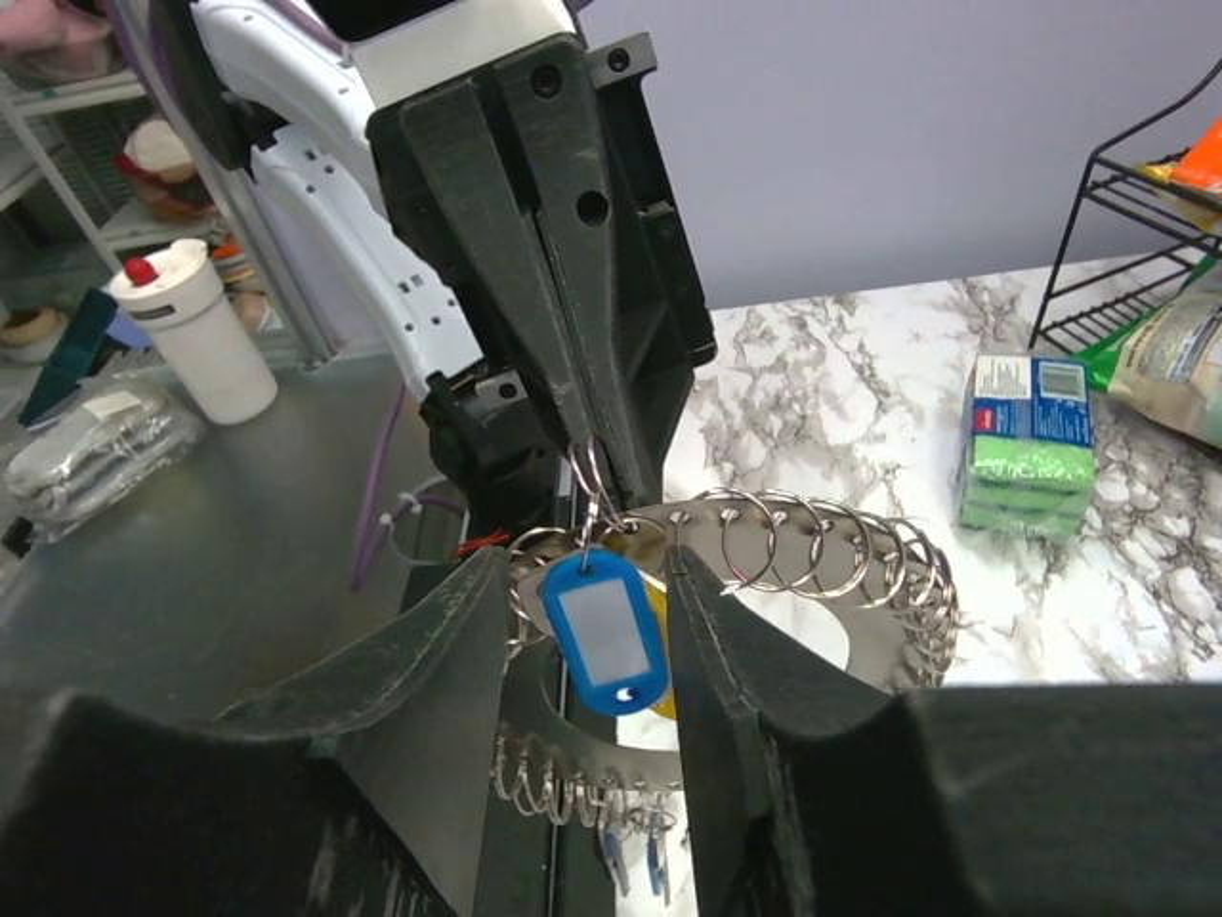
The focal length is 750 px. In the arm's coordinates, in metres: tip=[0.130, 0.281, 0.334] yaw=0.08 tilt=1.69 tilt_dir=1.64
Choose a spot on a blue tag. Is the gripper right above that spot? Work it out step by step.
Blue tag: pixel (596, 600)
Spot straight below the gripper: (593, 593)
Gap right in the picture ≈ 0.000 m
Gap up in the picture ≈ 0.000 m
Picture right, in the arm's axes = (cos(yaw), sin(yaw)) = (cos(0.08), sin(0.08)) = (0.997, 0.080)
Picture up, in the arm's axes = (-sin(yaw), cos(yaw)) = (-0.080, 0.997)
Move = gap right * picture right + gap up * picture up = 0.000 * (0.997, 0.080) + 0.000 * (-0.080, 0.997) = (0.000, 0.000) m
New position = tip + move = (0.130, 0.281) + (0.000, 0.000) = (0.130, 0.281) m
Length of the move = sqrt(0.000^2 + 0.000^2) = 0.000 m
Lined up (within 0.02 m)? 0.000 < 0.02, so yes
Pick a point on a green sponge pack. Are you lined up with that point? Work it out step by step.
Green sponge pack: pixel (1024, 482)
Spot straight below the gripper: (593, 593)
Gap right in the picture ≈ 0.239 m
Gap up in the picture ≈ 0.248 m
Picture right, in the arm's axes = (cos(yaw), sin(yaw)) = (cos(0.08), sin(0.08)) = (0.997, 0.080)
Picture up, in the arm's axes = (-sin(yaw), cos(yaw)) = (-0.080, 0.997)
Move = gap right * picture right + gap up * picture up = 0.239 * (0.997, 0.080) + 0.248 * (-0.080, 0.997) = (0.218, 0.266) m
New position = tip + move = (0.130, 0.281) + (0.218, 0.266) = (0.348, 0.547) m
Length of the move = sqrt(0.218^2 + 0.266^2) = 0.344 m
Lined up (within 0.02 m)? 0.344 >= 0.02, so no
